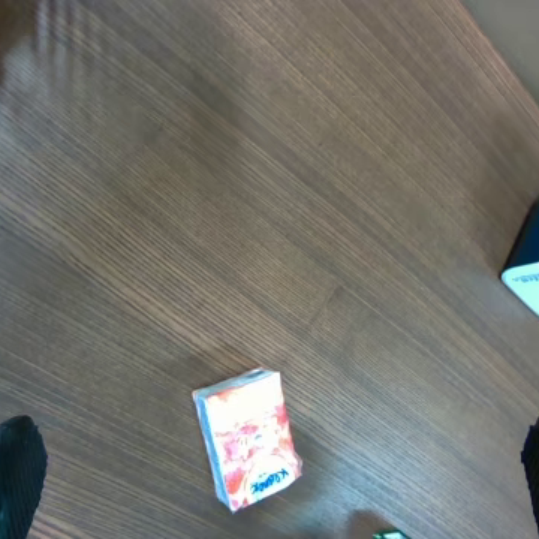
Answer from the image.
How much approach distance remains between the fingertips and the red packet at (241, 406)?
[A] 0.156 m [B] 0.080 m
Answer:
A
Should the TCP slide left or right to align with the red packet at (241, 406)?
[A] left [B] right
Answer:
A
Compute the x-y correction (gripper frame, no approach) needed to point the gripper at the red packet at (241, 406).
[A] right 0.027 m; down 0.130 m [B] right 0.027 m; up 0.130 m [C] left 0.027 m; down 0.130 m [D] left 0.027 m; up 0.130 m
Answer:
C
